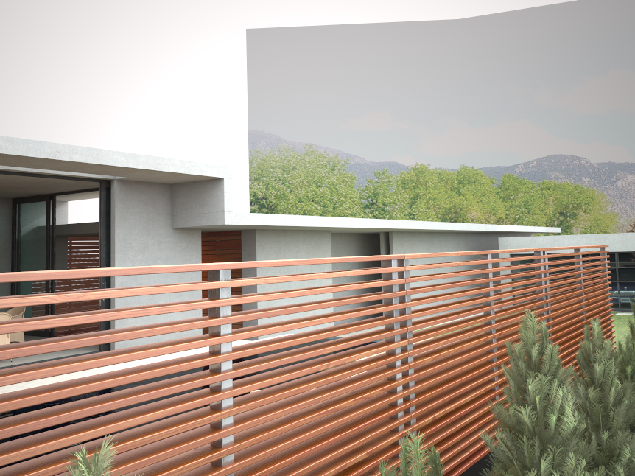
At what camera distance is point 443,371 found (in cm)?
532

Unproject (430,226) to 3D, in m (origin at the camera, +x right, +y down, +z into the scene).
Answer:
(3.57, -0.37, 20.61)

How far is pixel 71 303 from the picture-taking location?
57.8ft

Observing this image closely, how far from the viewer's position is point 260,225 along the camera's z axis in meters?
13.9

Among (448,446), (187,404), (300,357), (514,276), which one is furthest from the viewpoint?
(514,276)

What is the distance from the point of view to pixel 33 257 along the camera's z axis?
15.3m

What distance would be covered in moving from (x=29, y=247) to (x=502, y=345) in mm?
12387

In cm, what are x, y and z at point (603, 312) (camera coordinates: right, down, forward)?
(443, 114, 1020)

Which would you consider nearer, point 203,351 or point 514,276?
point 514,276

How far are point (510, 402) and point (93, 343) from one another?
10.6 ft

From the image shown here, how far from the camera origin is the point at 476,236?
2797 cm

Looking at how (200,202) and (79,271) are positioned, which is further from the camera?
(200,202)

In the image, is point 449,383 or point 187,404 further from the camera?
point 449,383

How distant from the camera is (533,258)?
7.24 meters

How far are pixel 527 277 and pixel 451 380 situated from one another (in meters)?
21.1

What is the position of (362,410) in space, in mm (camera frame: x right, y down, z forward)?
(276, 1059, 4123)

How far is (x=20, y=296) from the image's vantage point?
2.34 metres

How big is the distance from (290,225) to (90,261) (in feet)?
22.3

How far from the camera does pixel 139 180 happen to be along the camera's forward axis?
12882mm

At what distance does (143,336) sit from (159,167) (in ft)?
29.9

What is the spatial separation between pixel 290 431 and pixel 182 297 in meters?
10.5

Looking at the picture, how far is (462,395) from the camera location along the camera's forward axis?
18.4 feet

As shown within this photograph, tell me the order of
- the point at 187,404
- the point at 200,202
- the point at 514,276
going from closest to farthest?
the point at 187,404 < the point at 514,276 < the point at 200,202
